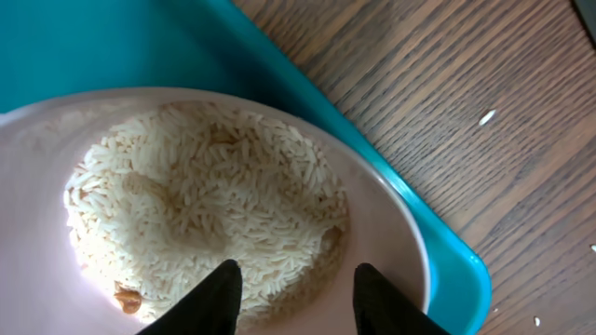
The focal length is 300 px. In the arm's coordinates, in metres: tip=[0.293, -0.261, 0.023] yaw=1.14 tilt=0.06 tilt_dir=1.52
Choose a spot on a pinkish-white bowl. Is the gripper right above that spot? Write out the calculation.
Pinkish-white bowl: at (395, 223)
Spot straight below the gripper: (294, 238)
Offset right in the image ≈ 0.031 m
Offset up in the image ≈ 0.016 m
Image right, in the arm's axes = (cos(yaw), sin(yaw)) = (cos(1.14), sin(1.14)) = (0.418, 0.909)
Image up, in the arm's axes = (-sin(yaw), cos(yaw)) = (-0.909, 0.418)
Move = offset right × image right + offset up × image up = 0.031 × (0.418, 0.909) + 0.016 × (-0.909, 0.418) = (-0.002, 0.035) m
Target = tip + move = (0.293, -0.261) + (-0.002, 0.035) = (0.291, -0.226) m
Length of the move = √((-0.002)² + 0.035²) = 0.035 m
Lined up (within 0.02 m)? 0.035 ≥ 0.02, so no
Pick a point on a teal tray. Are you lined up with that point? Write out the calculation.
Teal tray: at (84, 38)
Spot straight below the gripper: (294, 238)
Offset right in the image ≈ -0.060 m
Offset up in the image ≈ 0.067 m
Image right, in the arm's axes = (cos(yaw), sin(yaw)) = (cos(1.14), sin(1.14)) = (0.418, 0.909)
Image up, in the arm's axes = (-sin(yaw), cos(yaw)) = (-0.909, 0.418)
Move = offset right × image right + offset up × image up = -0.060 × (0.418, 0.909) + 0.067 × (-0.909, 0.418) = (-0.086, -0.027) m
Target = tip + move = (0.293, -0.261) + (-0.086, -0.027) = (0.207, -0.288) m
Length of the move = √((-0.086)² + (-0.027)²) = 0.090 m
Lined up (within 0.02 m)? 0.090 ≥ 0.02, so no
